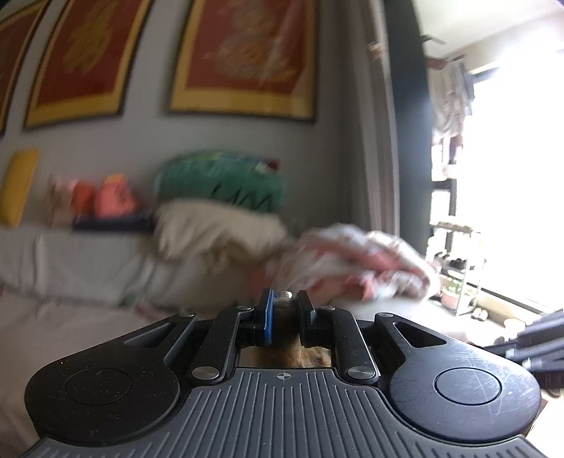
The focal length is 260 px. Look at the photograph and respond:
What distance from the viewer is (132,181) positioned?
1005 millimetres

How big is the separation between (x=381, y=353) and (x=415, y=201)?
104.0cm

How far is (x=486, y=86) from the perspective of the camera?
5.664 ft

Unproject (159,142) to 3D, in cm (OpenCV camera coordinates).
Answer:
(-54.4, -39.7, 101.9)

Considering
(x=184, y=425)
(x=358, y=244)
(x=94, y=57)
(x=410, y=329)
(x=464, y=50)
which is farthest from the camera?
(x=464, y=50)

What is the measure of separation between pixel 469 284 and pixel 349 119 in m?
2.06

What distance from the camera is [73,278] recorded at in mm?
771

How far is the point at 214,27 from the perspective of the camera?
3.197 feet

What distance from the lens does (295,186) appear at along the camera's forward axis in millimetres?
1162

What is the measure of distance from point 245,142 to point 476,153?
2.37 m

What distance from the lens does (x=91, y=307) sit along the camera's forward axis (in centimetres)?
72.8

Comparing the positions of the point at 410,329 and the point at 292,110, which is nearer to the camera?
the point at 410,329

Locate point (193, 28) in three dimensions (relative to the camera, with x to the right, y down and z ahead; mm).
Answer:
(-441, -1006, 953)

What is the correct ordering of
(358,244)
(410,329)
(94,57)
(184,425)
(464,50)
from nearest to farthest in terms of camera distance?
(184,425) < (410,329) < (358,244) < (94,57) < (464,50)

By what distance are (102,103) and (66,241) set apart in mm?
663

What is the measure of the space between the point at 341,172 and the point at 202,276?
2.448 ft

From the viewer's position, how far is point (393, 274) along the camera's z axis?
1.931ft

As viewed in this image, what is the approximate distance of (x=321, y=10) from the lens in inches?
42.24

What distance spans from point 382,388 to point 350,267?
603 mm

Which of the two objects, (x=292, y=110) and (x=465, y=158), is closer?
(x=292, y=110)

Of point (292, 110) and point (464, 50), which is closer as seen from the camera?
point (292, 110)

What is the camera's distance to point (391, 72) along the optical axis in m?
0.86

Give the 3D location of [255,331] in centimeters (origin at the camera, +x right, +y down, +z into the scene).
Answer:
(-1.0, 3.6, 9.3)
